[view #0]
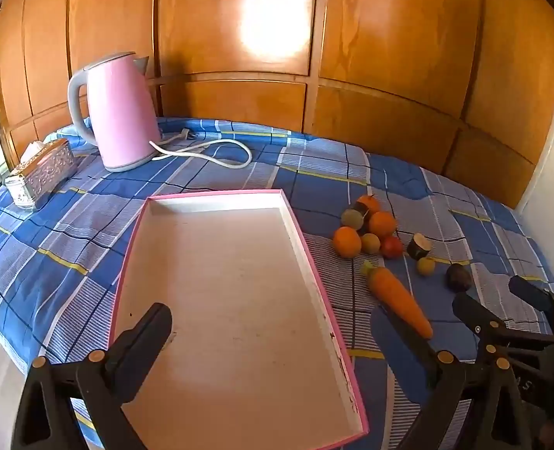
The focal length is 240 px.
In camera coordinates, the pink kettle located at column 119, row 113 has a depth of 0.343 m.
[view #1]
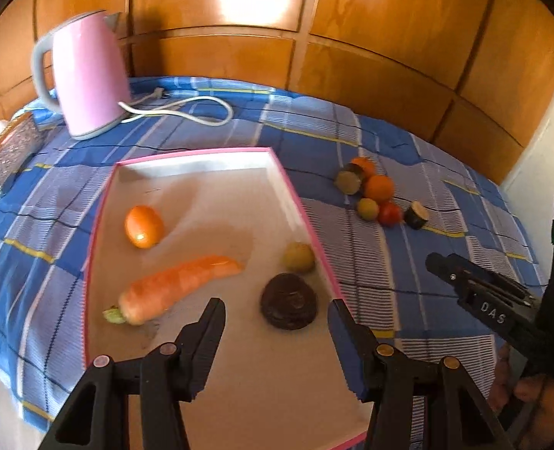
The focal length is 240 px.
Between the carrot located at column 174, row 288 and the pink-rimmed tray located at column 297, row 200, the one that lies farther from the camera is the pink-rimmed tray.
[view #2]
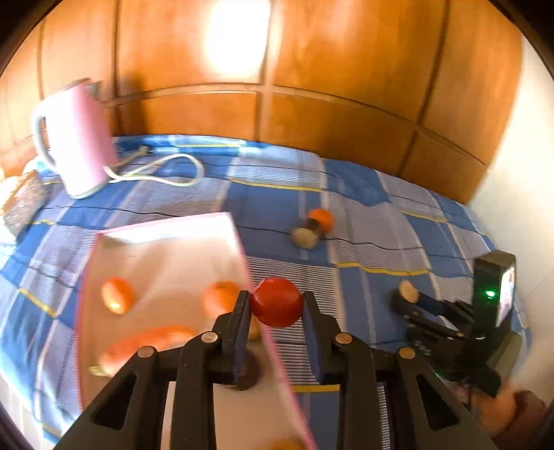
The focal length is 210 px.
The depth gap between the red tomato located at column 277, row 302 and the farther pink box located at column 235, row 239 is 0.131 m.
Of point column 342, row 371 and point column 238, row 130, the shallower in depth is point column 342, row 371.
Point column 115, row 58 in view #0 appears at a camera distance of 0.275 m.
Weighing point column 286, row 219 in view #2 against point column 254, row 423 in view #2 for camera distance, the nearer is point column 254, row 423 in view #2.
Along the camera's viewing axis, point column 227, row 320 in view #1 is 0.166 m out.
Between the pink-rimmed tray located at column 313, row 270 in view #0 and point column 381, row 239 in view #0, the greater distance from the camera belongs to point column 381, row 239 in view #0.
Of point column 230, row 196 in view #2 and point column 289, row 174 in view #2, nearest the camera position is point column 230, row 196 in view #2.
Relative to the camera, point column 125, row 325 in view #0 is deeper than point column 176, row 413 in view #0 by 0.041 m.
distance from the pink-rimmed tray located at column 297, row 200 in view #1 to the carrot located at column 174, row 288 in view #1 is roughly 0.134 m
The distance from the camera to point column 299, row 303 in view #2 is 0.112 m.
